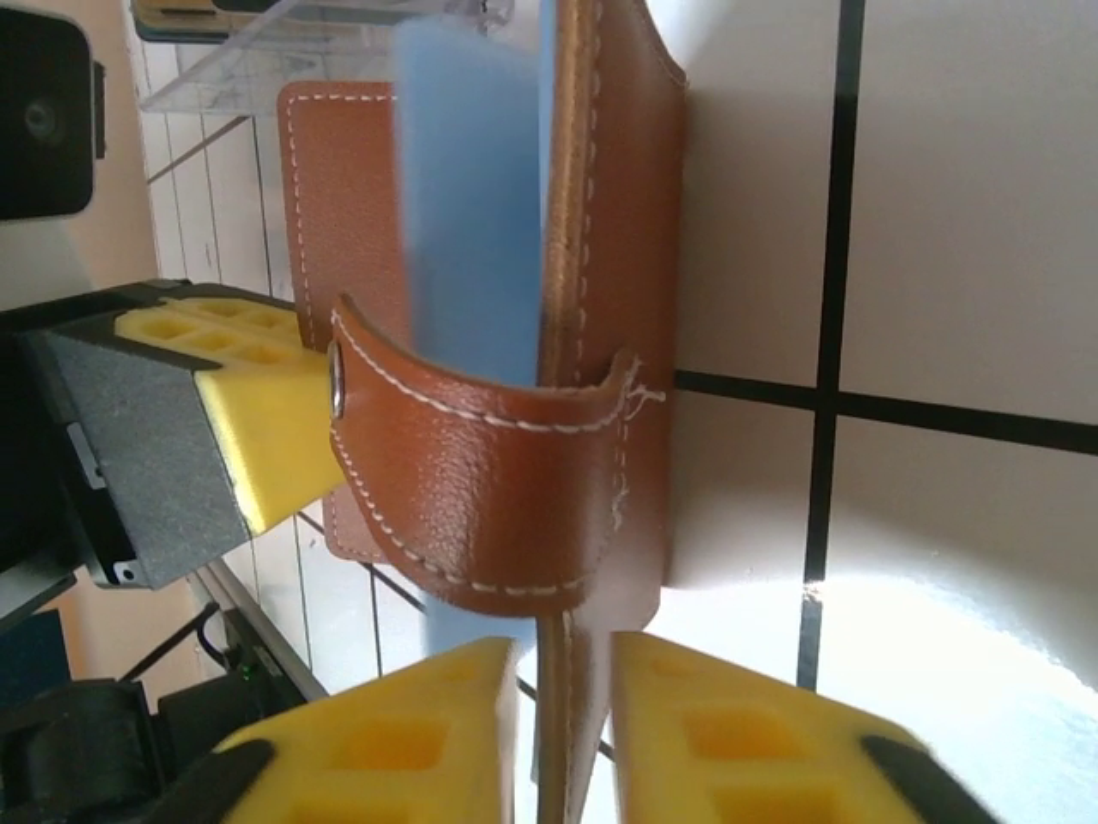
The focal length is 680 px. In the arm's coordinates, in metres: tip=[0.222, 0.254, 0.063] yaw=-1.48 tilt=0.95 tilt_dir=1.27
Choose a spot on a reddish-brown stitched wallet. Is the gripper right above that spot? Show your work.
Reddish-brown stitched wallet: pixel (517, 502)
Going straight down, the gripper lands at: (789, 575)
Error right in the picture ≈ 0.016 m, ignoring height (the point only appears left of the landing spot because of the viewpoint)
Error up in the picture ≈ 0.030 m
Picture right, in the arm's axes = (cos(yaw), sin(yaw)) = (cos(-1.48), sin(-1.48)) = (0.091, -0.996)
Picture up, in the arm's axes = (-sin(yaw), cos(yaw)) = (0.996, 0.091)
Move = error right × picture right + error up × picture up = 0.016 × (0.091, -0.996) + 0.030 × (0.996, 0.091) = (0.031, -0.013) m
New position = tip + move = (0.222, 0.254) + (0.031, -0.013) = (0.253, 0.241) m
Distance to move = √(0.031² + (-0.013)²) = 0.034 m
Lined up (within 0.02 m)? 0.034 ≥ 0.02, so no
